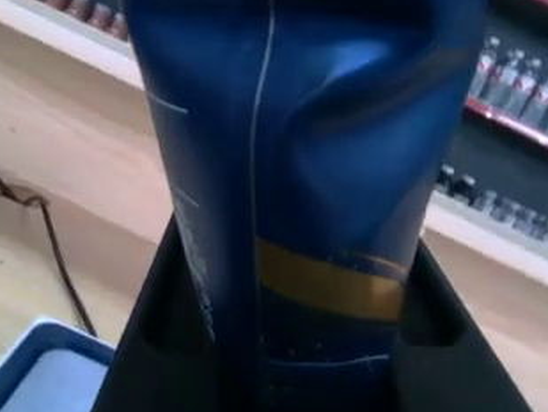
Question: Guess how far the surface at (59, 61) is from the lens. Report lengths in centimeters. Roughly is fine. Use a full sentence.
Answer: The distance between the lens and the surface at (59, 61) is 55 centimeters.

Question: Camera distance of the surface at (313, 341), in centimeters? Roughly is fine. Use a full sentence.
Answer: From the lens, the surface at (313, 341) is about 7 centimeters away.

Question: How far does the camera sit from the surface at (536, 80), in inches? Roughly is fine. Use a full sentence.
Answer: The surface at (536, 80) sits 77 inches from the camera.

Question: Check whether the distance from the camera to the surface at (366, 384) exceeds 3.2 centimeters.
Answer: Yep.

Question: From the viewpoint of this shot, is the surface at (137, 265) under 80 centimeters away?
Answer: Yep.

